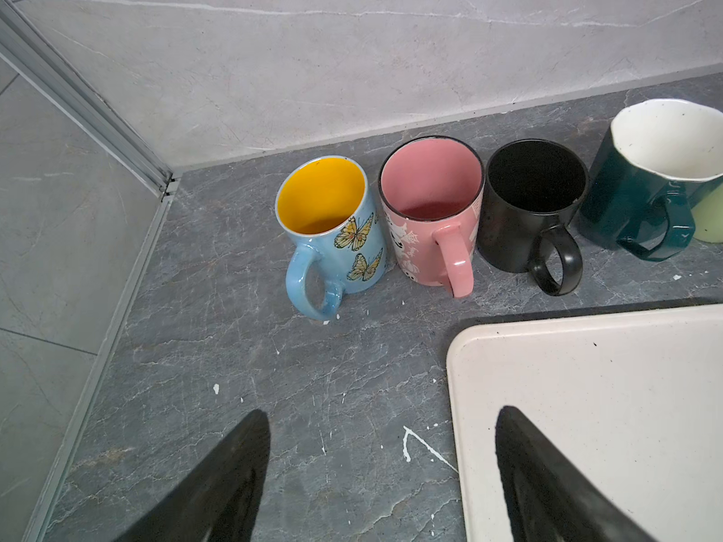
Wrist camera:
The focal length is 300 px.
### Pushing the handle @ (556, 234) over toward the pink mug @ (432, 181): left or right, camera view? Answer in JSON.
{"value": "left"}

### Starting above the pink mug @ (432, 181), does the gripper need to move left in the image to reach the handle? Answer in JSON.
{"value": "no"}

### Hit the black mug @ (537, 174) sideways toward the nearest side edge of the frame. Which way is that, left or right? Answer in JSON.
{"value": "right"}

